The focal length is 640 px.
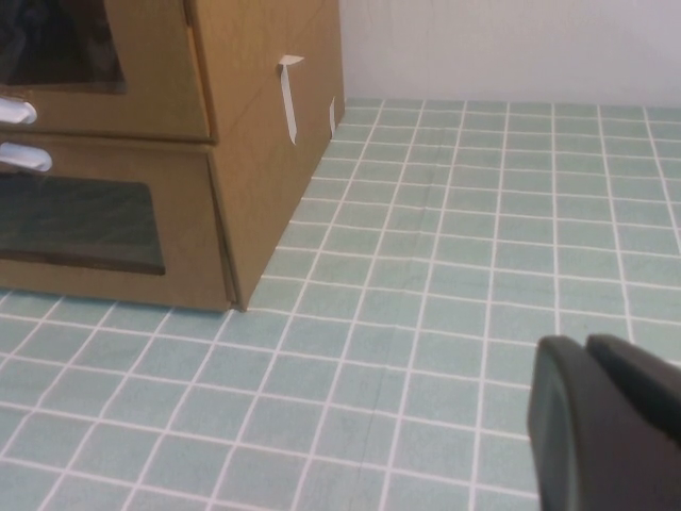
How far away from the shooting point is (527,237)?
560mm

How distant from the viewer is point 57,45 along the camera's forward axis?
39.0 cm

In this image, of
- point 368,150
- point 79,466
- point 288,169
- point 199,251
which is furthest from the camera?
point 368,150

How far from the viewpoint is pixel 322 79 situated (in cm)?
66.2

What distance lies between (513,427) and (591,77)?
50.6 centimetres

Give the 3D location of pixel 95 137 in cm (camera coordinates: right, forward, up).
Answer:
(-15.5, 42.6, 8.7)

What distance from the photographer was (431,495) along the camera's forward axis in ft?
1.202

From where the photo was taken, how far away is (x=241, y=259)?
48.2 cm

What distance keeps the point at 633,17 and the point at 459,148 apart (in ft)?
0.773

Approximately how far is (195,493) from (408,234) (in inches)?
11.63

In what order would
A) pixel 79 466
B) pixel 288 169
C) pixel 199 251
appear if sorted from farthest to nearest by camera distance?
pixel 288 169 → pixel 199 251 → pixel 79 466

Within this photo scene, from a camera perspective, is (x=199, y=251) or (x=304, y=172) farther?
(x=304, y=172)

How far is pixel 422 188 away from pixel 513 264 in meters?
0.142

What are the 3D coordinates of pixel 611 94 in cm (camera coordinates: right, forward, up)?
(32.6, 75.3, 20.4)

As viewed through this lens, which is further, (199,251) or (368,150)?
(368,150)

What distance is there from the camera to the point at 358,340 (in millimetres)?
469

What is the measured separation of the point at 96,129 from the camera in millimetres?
421

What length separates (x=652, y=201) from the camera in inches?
23.43

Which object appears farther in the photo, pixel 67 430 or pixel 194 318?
pixel 194 318

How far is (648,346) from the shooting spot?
45.0 cm

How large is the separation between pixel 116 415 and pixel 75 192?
16.2 centimetres

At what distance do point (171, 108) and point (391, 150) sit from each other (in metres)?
0.346

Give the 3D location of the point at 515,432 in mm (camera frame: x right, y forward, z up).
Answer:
(114, 398, -101)
